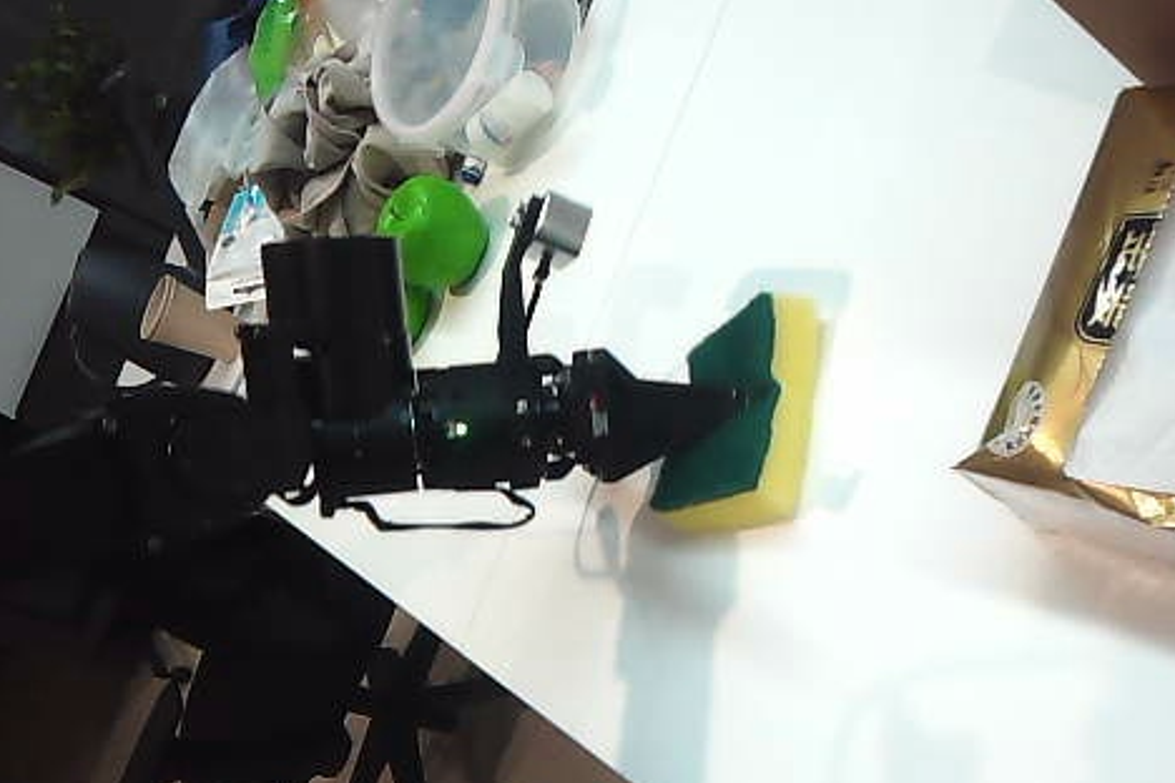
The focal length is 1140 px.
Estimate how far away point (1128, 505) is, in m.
0.321
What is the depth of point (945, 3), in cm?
53.2
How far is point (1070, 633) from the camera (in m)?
0.385
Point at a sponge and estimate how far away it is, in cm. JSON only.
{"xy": [739, 478], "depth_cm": 50.7}
